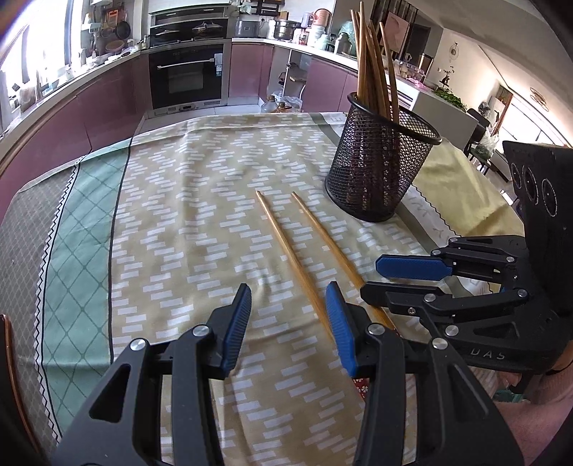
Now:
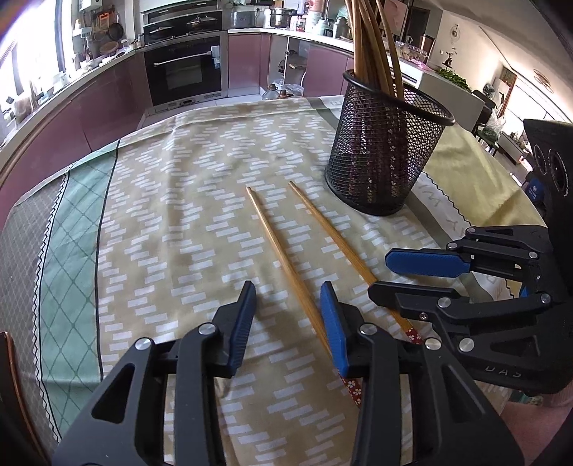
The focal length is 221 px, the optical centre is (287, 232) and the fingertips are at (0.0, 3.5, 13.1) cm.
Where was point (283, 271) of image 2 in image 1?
[289, 264]
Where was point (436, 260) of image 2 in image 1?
[422, 264]
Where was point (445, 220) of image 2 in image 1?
[432, 229]
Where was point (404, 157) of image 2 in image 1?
[396, 171]
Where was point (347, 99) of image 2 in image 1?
[349, 119]
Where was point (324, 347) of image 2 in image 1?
[325, 330]
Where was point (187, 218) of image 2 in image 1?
[201, 214]
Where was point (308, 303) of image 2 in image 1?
[312, 292]
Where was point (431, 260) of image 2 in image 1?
[417, 264]
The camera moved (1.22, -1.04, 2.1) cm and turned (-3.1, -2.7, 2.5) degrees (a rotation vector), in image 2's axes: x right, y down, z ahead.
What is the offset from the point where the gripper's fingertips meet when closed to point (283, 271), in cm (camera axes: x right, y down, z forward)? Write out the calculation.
Same point in image 1: (289, 264)
Lens distortion: small
Without the rotation = (289, 264) rotated by (3.1, 2.7, -2.5) degrees = (301, 252)
Disparity in y = 252 − 271 = -19 px
Pixels from centre = 252 − 232 = 20 px
Depth = (focal length × move down − pixels from centre × move ahead) / disparity = (221 × (-1.04) − 20 × 2.1) / (-19) = (-229.84 − 42) / (-19) = -271.84 / (-19) = 14.3 cm
Right of the camera = (x − centre x) × depth / focal length = (283 − 287) × 14.3 / 221 = -0.3 cm
Down from the camera = (y − centre y) × depth / focal length = (271 − 232) × 14.3 / 221 = 2.5 cm
From the fingertips = (right, down, depth) − fingertips = (-0.3, 2.5, 14.3) − (0.0, 3.5, 13.1) = (-0.3, -1.0, 1.2) cm
Would closing now pinch that exact spot? maybe
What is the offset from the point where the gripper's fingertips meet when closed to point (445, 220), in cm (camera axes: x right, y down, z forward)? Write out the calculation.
Same point in image 1: (432, 229)
Lens distortion: noticeable, but triangulation still works here
Without the rotation = (432, 229) rotated by (3.1, 2.7, -2.5) degrees = (447, 210)
Disparity in y = 210 − 220 = -10 px
Pixels from centre = 210 − 232 = -22 px
Depth = (focal length × move down − pixels from centre × move ahead) / disparity = (221 × (-1.04) − (-22) × 2.1) / (-10) = (-229.84 − (-46.2)) / (-10) = -183.64 / (-10) = 18.4 cm
Right of the camera ≈ 16.2 cm
Down from the camera ≈ -1.1 cm
From the fingertips = (right, down, depth) − fingertips = (16.2, -1.1, 18.4) − (0.0, 3.5, 13.1) = (16.2, -4.6, 5.3) cm
Would closing now pinch that exact spot? no
